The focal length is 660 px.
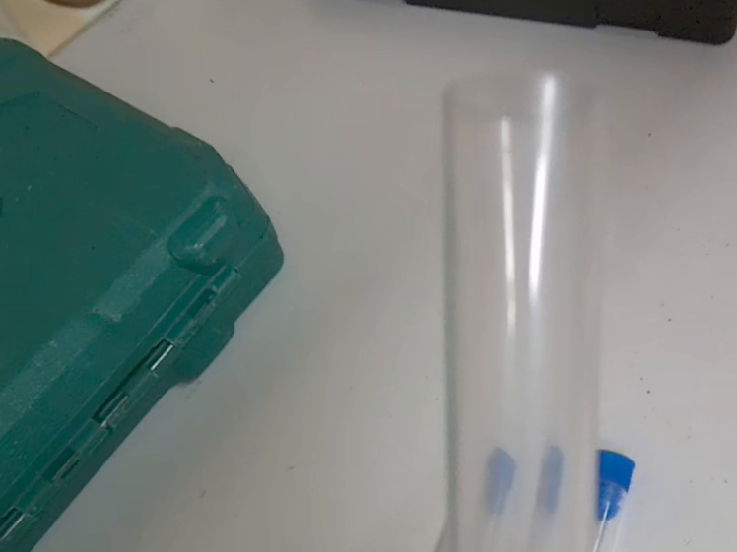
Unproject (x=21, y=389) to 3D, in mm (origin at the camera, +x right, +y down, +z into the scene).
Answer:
(-111, 38, 248)

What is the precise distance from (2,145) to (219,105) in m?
0.103

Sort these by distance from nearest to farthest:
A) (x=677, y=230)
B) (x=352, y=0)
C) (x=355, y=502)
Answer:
(x=355, y=502), (x=677, y=230), (x=352, y=0)

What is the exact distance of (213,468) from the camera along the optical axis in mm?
270

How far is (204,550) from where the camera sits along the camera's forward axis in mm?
252

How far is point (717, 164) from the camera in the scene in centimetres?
27.7

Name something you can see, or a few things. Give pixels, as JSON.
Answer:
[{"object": "held tube", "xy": [516, 421]}]

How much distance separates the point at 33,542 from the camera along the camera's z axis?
0.872 feet

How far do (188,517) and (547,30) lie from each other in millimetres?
275

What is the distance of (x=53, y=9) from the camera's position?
47.3cm

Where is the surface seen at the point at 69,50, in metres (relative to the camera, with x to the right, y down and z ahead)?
(-0.160, -0.114, 0.449)

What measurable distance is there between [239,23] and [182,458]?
245mm

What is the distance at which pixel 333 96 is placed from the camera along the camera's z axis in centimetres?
36.9

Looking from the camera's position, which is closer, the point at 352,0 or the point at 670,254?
the point at 670,254

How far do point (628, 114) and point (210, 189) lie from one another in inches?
7.32

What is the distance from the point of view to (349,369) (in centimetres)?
27.6

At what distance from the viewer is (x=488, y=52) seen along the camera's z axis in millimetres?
357
